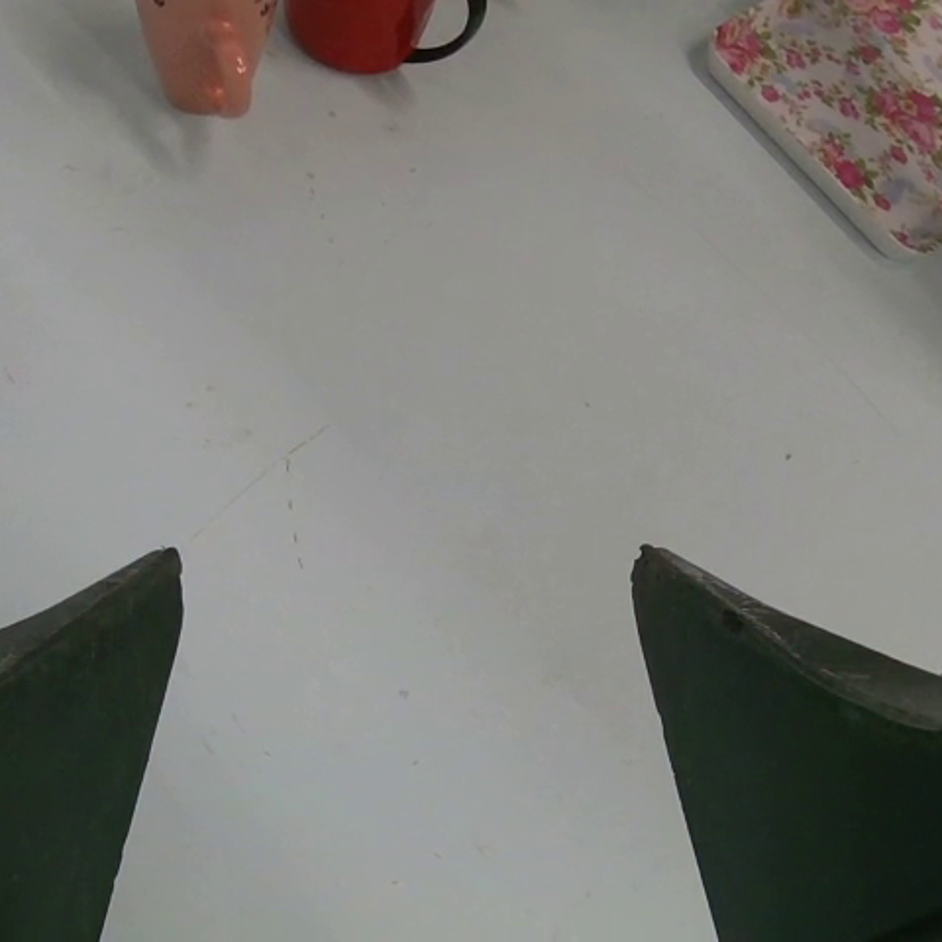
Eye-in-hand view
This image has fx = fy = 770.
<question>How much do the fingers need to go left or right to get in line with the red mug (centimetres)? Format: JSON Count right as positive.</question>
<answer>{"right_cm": -2.4}</answer>
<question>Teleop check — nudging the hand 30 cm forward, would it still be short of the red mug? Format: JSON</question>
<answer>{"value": true}</answer>
